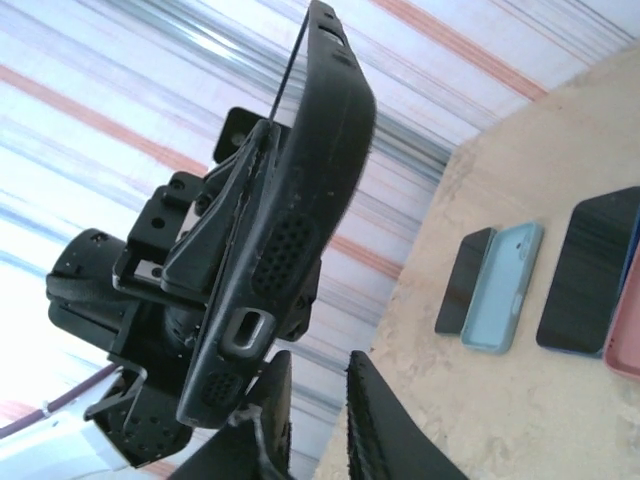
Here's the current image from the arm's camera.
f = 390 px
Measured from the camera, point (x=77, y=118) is 745 mm away.
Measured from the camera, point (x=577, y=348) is 308 mm away.
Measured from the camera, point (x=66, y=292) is 269 mm away.
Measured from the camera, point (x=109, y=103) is 758 mm away.
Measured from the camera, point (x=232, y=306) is 65 mm away.
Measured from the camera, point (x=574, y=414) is 293 mm away.
